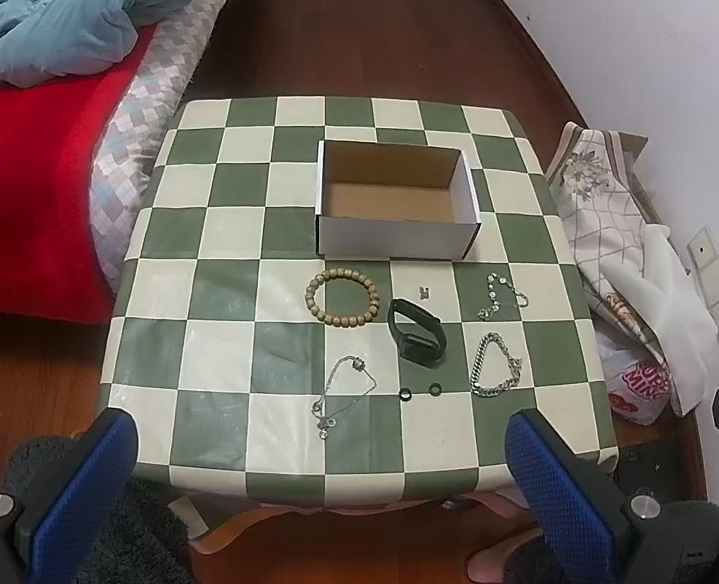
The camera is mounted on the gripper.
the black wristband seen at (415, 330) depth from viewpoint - 49 centimeters
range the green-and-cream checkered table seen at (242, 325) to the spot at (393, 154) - 28 centimeters
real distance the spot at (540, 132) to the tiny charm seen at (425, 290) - 120 centimeters
